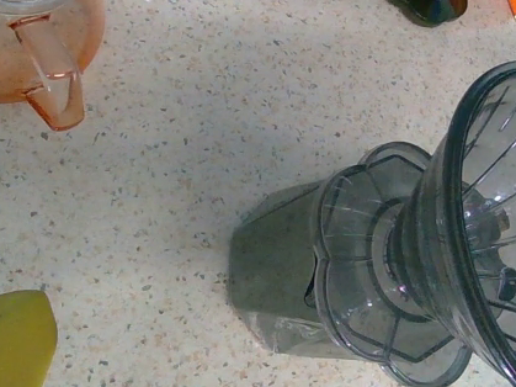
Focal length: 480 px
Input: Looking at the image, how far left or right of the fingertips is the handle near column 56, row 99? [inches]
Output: Left 4 in
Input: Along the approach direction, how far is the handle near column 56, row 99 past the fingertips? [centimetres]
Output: 11 cm
